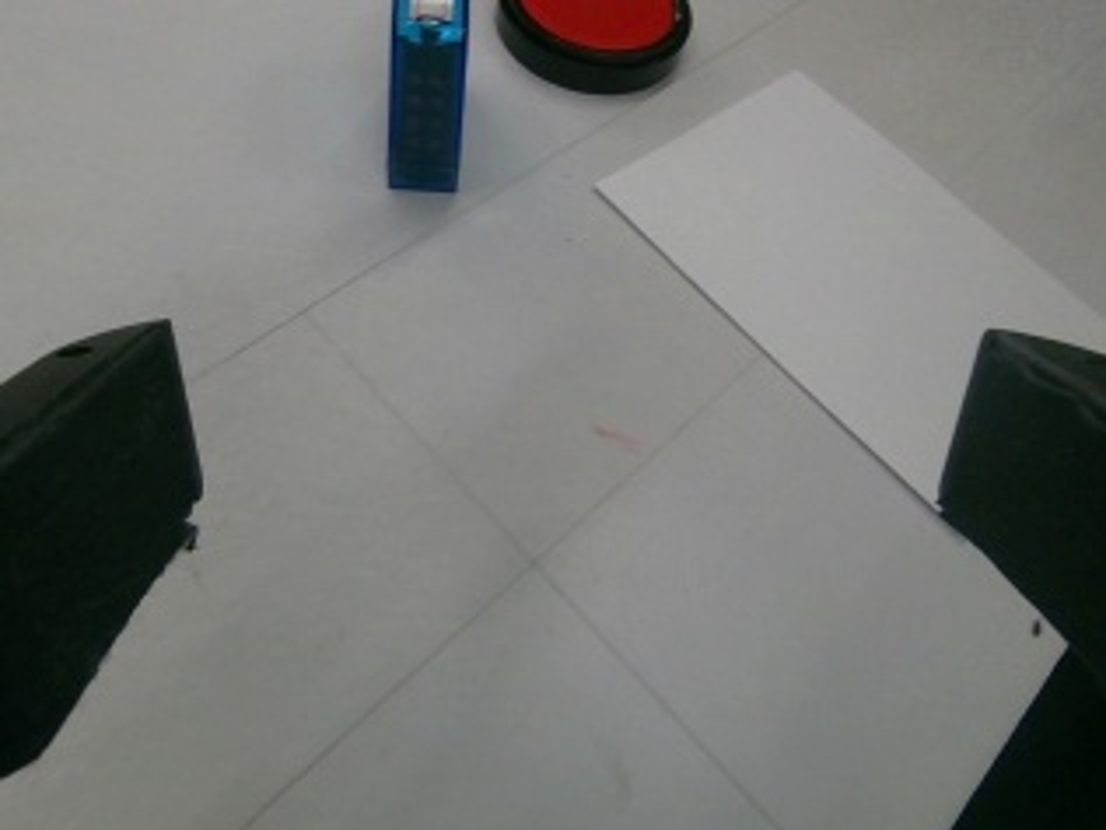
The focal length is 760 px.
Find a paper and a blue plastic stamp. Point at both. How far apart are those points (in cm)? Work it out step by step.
Paper: pixel (841, 253), depth: about 24.3 cm
Blue plastic stamp: pixel (428, 50), depth: about 19.4 cm
Offset in the image plane: about 13.3 cm
Depth offset = 24.3 - 19.4 = 4.9 cm
Distance = sqrt(offset in the image plane^2 + depth offset^2) = sqrt(13.3^2 + 4.9^2) = 14.2 cm
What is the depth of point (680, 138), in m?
0.255
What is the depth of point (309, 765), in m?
0.158
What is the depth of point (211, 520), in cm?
17.8
